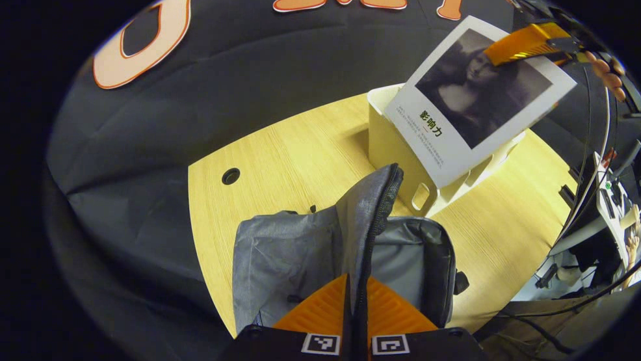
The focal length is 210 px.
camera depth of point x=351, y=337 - 7 centimeters
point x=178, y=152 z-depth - 52 centimeters
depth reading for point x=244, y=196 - 49 centimeters
